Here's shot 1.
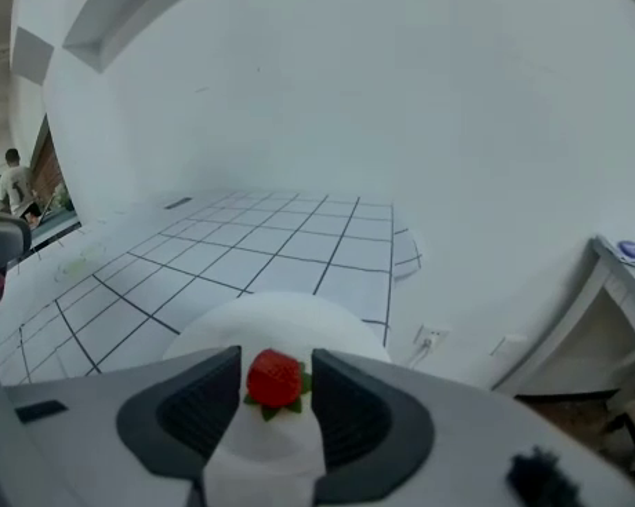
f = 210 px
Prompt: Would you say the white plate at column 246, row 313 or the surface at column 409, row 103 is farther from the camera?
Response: Probably the surface at column 409, row 103.

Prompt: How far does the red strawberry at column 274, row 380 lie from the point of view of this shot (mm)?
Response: I'd say 106 millimeters.

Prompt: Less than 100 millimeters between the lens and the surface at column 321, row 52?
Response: No

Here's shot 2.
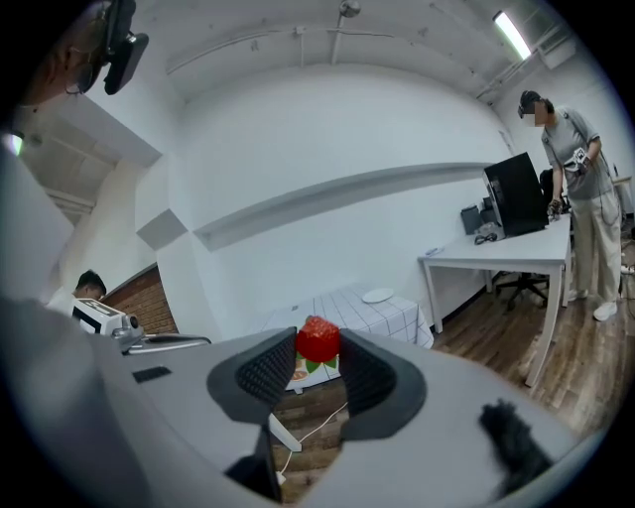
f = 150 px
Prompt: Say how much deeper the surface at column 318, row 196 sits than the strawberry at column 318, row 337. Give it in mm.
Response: by 970 millimeters

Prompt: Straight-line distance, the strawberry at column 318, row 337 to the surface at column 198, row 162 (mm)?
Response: Around 1422 millimeters.

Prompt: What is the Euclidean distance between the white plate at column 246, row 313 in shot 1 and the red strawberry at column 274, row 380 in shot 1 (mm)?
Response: 67 millimeters or so.

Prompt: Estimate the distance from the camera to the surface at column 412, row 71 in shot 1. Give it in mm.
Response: Around 284 millimeters.

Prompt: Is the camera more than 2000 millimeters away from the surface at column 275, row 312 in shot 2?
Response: No

